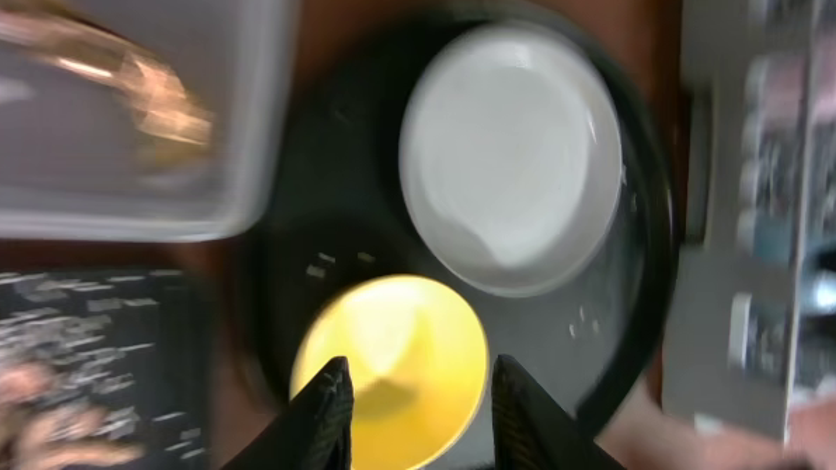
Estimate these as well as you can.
<question>Whether the round black tray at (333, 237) is to the gripper's right.</question>
<answer>No</answer>
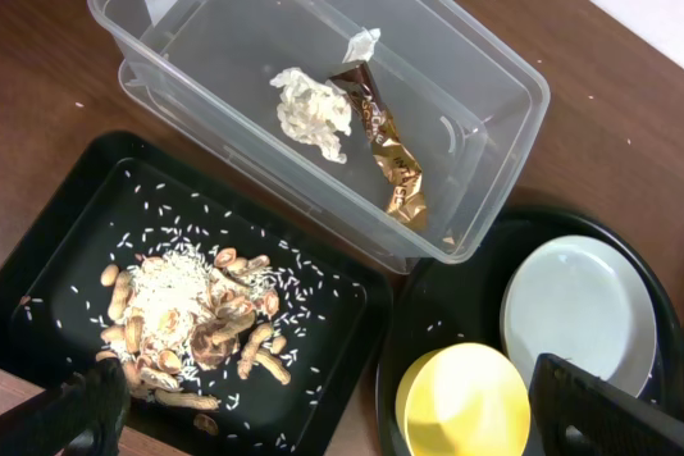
<question>Whether the round black tray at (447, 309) is to the gripper's right.</question>
<answer>Yes</answer>
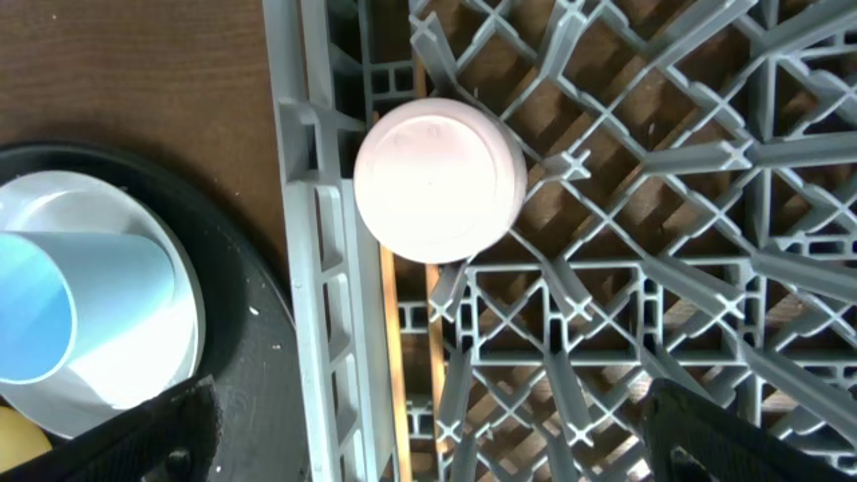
<question>Whether the round black tray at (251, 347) is to the gripper's right.</question>
<answer>No</answer>
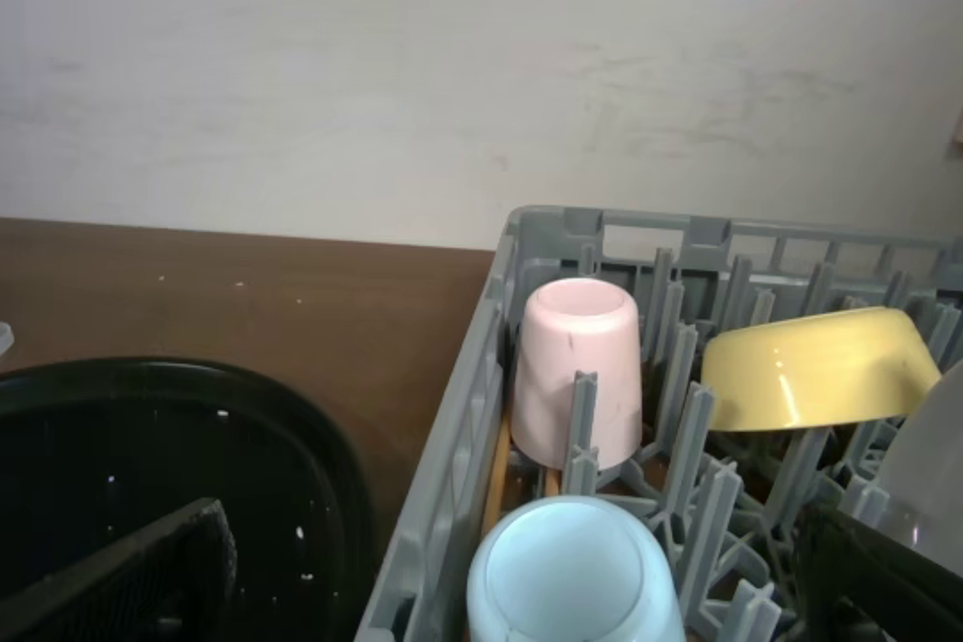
<question>Whether the small pink cup is to the gripper's right.</question>
<answer>Yes</answer>
